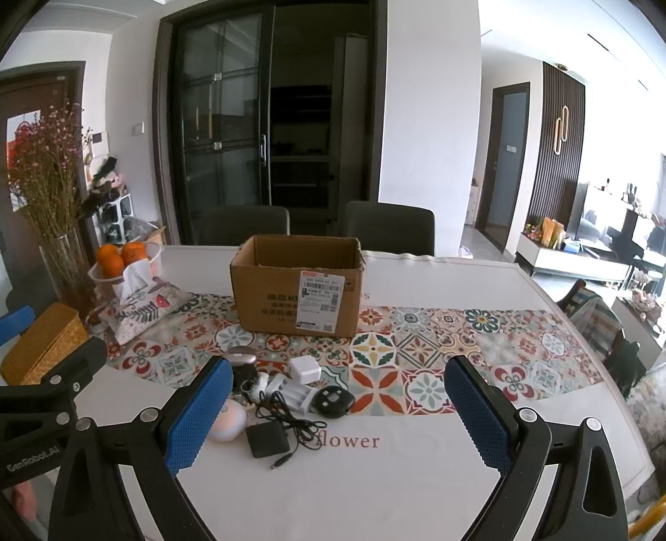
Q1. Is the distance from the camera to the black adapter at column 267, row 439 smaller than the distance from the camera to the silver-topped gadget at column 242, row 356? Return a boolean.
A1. true

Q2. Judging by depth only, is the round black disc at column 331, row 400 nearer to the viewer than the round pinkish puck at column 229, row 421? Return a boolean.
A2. false

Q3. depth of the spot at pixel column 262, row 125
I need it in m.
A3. 1.525 m

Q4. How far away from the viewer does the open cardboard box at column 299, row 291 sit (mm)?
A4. 466 mm

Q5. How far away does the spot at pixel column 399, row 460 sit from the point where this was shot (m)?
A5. 0.297 m

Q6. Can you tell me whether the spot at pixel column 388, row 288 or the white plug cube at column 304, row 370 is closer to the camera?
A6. the white plug cube at column 304, row 370

